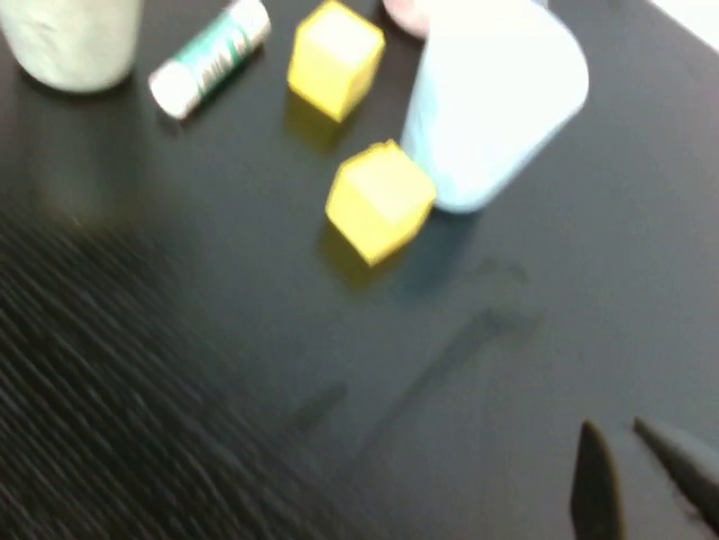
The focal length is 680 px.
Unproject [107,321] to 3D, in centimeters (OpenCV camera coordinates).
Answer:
(-10.9, 1.9, 30.6)

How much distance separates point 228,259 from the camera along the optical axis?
0.336 meters

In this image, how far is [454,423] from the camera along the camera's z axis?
1.071 ft

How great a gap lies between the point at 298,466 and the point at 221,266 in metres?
0.104

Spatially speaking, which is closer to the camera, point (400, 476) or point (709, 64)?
point (400, 476)

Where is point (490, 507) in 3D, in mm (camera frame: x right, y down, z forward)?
(64, 105, 311)

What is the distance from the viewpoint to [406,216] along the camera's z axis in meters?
0.332

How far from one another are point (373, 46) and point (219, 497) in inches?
9.91

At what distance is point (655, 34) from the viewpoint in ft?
1.717

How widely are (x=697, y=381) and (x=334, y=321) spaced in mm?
206

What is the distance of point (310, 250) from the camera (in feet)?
1.151

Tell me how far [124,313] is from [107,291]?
0.013 m

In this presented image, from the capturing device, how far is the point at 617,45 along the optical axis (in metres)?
0.504

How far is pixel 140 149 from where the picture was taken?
0.353 m

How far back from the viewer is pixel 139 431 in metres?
0.287

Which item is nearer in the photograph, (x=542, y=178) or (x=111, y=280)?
(x=111, y=280)

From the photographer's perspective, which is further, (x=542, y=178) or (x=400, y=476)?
(x=542, y=178)

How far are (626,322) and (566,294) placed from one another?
3.7cm

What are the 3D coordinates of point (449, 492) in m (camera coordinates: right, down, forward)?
(0.045, 0.097, 0.309)

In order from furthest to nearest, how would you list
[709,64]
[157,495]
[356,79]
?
[709,64] > [356,79] > [157,495]

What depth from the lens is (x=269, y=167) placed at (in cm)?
36.9

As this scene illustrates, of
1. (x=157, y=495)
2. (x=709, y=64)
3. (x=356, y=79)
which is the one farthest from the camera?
(x=709, y=64)

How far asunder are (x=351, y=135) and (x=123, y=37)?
0.430 feet
